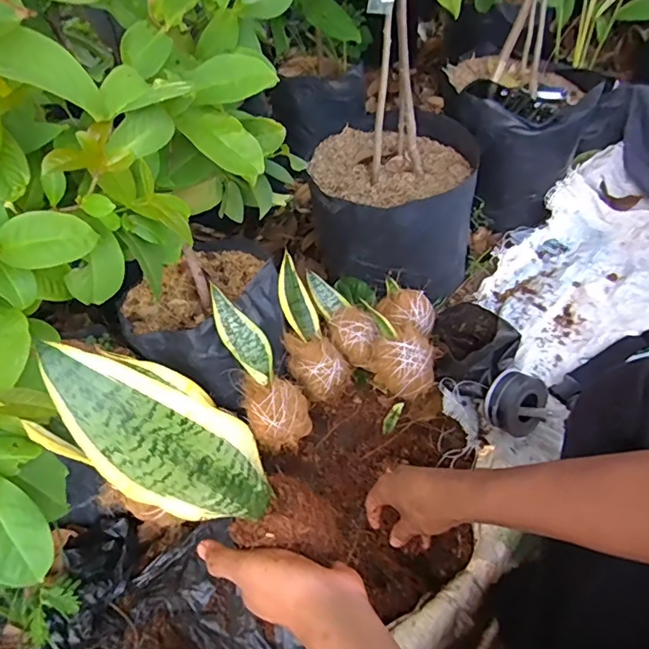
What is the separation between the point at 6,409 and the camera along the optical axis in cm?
36.7

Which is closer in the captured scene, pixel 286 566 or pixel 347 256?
pixel 286 566

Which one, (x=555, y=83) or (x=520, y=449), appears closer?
(x=520, y=449)

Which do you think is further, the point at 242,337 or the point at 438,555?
the point at 242,337

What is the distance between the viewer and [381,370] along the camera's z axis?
0.738m

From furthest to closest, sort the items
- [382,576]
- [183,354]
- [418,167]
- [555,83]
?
[555,83] → [418,167] → [183,354] → [382,576]

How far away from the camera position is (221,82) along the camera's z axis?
43.5cm

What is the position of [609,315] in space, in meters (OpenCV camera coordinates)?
(0.463, -0.015, 0.823)

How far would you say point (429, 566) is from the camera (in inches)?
23.63

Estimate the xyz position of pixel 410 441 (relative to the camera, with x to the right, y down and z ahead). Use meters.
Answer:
(0.121, 0.164, 0.710)

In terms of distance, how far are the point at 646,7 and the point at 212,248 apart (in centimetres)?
99.7

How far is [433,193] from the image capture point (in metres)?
0.744

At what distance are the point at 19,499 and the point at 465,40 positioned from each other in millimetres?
1308

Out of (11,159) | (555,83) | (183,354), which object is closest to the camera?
(11,159)

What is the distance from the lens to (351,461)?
2.287 ft

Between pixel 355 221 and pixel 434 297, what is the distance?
0.684 feet

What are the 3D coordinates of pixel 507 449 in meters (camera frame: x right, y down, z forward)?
(0.250, 0.171, 0.693)

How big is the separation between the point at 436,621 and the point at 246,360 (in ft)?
1.234

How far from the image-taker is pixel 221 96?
43.6 centimetres

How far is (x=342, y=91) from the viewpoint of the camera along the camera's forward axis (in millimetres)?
1127

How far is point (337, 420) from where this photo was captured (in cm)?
75.2

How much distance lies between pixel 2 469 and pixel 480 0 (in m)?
1.289

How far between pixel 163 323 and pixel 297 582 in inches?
18.74
